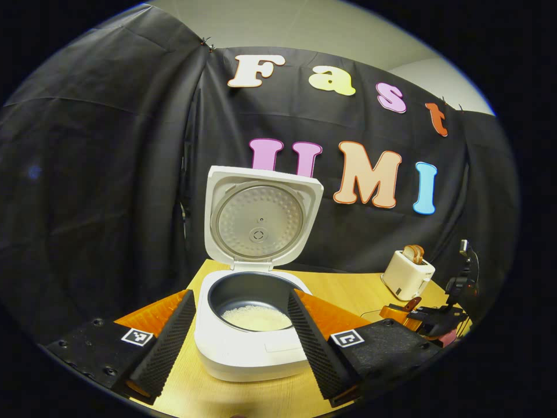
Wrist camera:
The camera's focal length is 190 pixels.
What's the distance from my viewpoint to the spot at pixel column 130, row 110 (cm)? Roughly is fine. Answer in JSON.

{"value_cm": 34}

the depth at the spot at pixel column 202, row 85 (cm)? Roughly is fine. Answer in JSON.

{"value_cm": 61}

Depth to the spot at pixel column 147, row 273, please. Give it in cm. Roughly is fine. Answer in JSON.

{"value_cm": 55}

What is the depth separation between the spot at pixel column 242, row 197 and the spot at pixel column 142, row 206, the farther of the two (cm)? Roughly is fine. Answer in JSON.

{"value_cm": 18}

